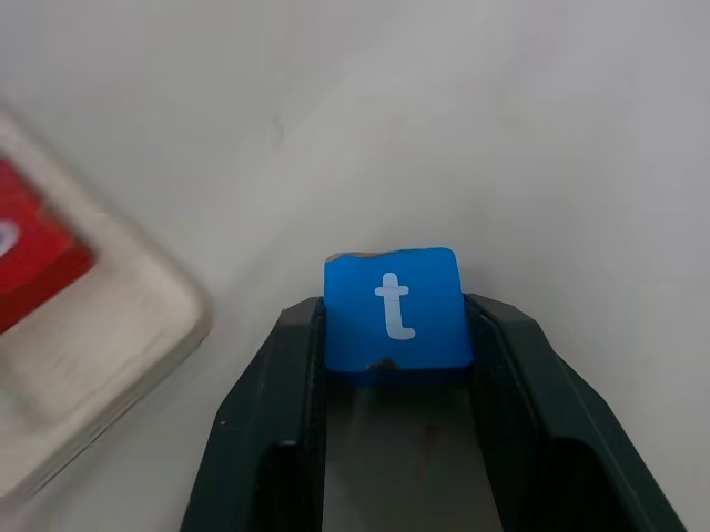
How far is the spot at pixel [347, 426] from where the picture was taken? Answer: Depth: 10 cm.
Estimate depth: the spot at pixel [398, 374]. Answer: Close to 9 cm.
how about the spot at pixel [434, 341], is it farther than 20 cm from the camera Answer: No.
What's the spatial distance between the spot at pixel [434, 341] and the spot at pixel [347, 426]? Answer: The distance is about 3 cm.
